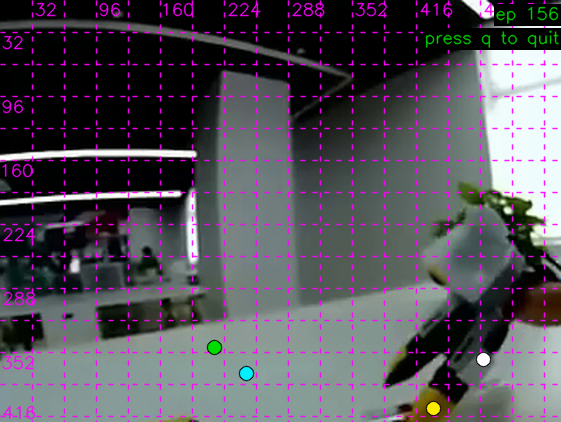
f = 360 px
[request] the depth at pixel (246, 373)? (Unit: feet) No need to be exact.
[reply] 2
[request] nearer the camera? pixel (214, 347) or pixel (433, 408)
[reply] pixel (433, 408)
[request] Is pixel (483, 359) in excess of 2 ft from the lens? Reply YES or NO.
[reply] NO
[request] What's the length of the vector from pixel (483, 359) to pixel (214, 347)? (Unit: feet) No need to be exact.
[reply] 2
